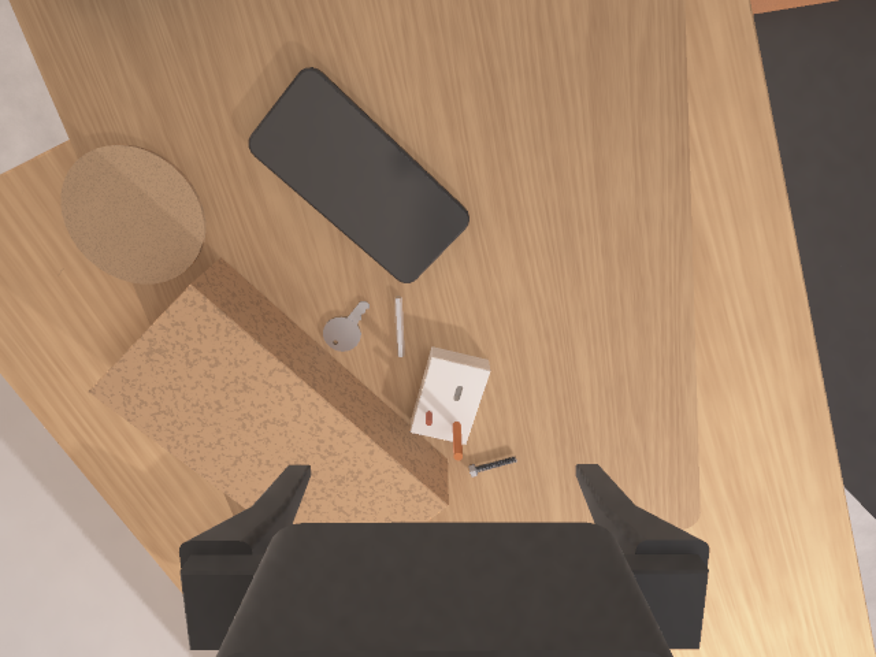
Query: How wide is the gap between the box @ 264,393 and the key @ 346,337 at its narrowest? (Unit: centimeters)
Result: 0.6
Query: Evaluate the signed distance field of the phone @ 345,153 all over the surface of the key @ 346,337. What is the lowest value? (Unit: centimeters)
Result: 2.9
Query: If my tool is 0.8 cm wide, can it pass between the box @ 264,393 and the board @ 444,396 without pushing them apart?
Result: nope
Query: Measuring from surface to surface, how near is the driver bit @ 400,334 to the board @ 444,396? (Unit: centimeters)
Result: 1.8
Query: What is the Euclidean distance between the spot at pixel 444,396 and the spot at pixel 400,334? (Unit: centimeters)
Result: 5.7
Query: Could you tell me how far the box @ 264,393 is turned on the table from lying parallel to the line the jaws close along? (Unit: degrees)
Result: 47
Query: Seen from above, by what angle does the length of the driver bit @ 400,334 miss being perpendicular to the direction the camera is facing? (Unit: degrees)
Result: 89
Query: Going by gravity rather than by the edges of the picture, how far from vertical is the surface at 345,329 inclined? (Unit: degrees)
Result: 90
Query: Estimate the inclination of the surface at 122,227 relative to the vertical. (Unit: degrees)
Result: 90
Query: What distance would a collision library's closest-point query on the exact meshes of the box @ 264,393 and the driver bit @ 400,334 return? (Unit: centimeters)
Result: 3.7
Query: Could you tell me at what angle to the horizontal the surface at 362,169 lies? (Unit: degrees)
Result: 0
